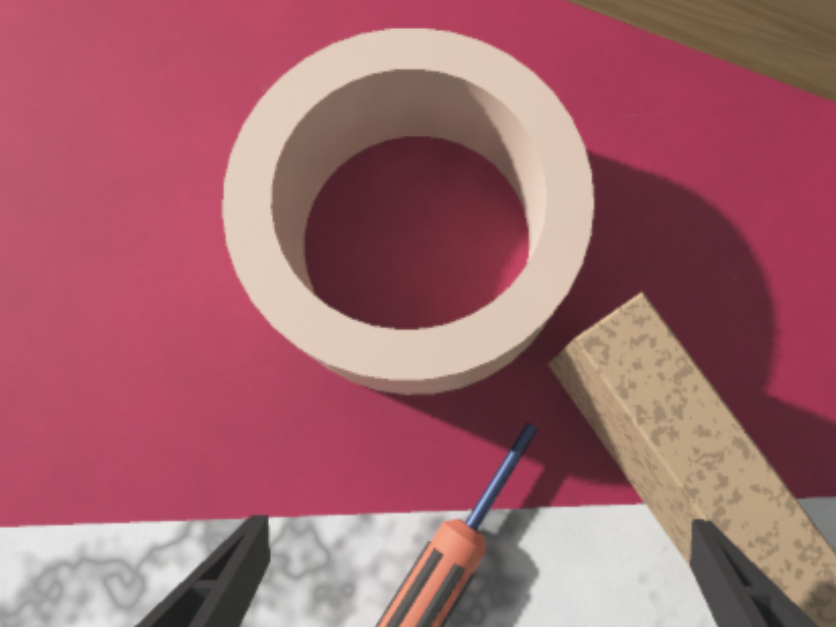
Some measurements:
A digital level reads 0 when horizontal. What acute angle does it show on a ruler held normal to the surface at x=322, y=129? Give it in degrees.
Around 0 deg

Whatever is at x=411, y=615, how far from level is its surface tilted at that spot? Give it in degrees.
Around 9 deg

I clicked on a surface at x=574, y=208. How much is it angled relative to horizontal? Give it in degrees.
Around 0 deg

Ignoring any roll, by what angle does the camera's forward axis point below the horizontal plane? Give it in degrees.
Around 79 deg

